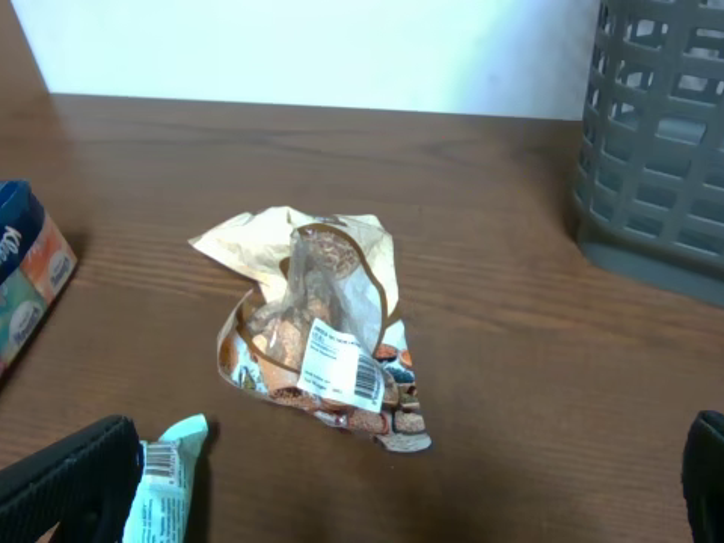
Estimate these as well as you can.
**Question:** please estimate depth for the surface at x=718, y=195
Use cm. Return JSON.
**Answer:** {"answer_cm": 27.7}

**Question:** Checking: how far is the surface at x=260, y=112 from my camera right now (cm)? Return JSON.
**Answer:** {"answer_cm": 59.8}

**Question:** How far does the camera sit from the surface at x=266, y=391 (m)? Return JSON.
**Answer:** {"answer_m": 0.242}

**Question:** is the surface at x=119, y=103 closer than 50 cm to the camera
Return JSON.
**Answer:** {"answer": false}

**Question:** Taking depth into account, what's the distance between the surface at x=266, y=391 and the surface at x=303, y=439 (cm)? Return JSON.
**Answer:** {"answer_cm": 4.0}

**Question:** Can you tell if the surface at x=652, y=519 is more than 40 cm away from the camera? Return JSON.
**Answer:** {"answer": false}

